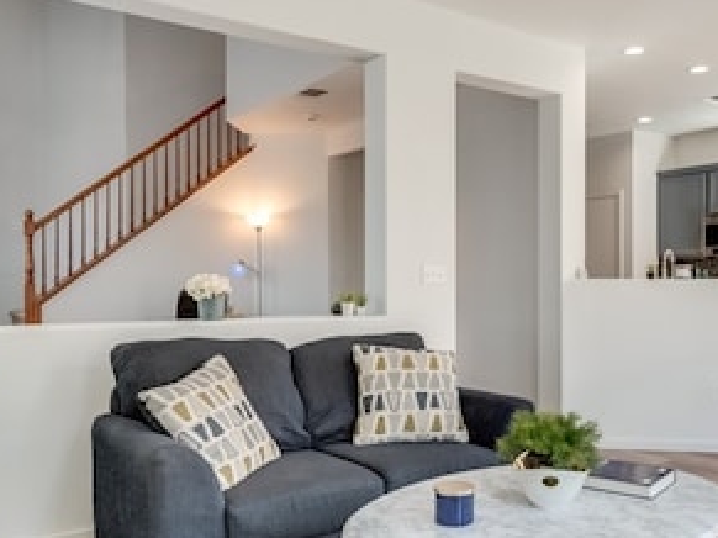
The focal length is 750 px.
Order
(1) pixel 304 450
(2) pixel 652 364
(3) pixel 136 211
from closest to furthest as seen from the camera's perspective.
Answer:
(1) pixel 304 450 < (2) pixel 652 364 < (3) pixel 136 211

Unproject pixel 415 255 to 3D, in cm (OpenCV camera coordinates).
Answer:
(33, -7, 423)

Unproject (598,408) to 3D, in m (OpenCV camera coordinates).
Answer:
(1.63, 0.95, 4.95)

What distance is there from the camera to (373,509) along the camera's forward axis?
2.04m

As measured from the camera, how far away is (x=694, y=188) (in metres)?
7.30

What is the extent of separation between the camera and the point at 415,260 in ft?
13.9

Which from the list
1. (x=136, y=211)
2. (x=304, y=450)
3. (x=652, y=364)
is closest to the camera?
(x=304, y=450)

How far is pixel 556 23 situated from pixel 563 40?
1.17 feet

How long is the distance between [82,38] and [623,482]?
696 centimetres

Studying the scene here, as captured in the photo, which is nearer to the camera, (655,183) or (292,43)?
(292,43)

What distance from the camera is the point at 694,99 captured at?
6.27m

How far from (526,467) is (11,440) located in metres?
2.20

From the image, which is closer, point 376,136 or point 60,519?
point 60,519

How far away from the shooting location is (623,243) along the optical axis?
760cm

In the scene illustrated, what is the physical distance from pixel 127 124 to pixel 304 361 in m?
5.04

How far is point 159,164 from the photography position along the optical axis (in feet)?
23.8

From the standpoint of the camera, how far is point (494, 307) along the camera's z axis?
588 cm

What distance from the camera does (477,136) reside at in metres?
6.18

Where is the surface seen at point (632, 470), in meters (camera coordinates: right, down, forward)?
(0.84, 0.61, 2.20)

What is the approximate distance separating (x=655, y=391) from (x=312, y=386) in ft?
8.82

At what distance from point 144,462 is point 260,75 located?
4.31 meters

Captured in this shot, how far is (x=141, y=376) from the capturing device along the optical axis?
296 centimetres
